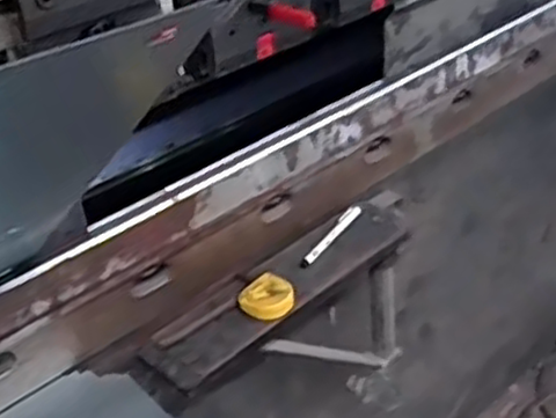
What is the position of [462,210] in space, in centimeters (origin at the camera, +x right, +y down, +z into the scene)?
(31.9, 0.2, 140.4)

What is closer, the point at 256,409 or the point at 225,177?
the point at 225,177

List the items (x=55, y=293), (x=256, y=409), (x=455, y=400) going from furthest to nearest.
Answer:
1. (x=455, y=400)
2. (x=256, y=409)
3. (x=55, y=293)

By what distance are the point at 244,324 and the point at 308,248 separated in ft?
0.497

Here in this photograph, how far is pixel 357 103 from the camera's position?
1103 mm

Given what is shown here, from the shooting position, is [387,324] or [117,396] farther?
[387,324]

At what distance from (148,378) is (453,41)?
710mm

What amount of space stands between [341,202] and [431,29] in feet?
0.997

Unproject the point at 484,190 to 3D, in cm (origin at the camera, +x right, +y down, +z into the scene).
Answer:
(36.5, -3.3, 143.4)

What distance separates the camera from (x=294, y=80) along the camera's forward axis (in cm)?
121.6

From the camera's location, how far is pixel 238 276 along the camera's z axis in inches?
41.36

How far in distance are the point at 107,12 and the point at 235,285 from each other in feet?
1.305

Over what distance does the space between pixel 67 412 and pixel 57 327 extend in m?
0.092

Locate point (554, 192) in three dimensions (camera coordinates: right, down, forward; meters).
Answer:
(0.568, -0.033, 1.667)

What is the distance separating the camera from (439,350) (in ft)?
5.076

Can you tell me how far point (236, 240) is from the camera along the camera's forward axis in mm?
1028

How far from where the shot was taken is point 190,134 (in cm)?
123.2

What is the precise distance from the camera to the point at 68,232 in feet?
2.892

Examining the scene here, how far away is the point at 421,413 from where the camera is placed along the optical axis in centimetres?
152.0

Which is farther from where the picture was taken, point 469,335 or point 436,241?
point 469,335

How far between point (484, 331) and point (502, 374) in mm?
174

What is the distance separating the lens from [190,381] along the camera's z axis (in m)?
0.909

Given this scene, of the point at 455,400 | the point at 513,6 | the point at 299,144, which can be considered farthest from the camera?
the point at 455,400
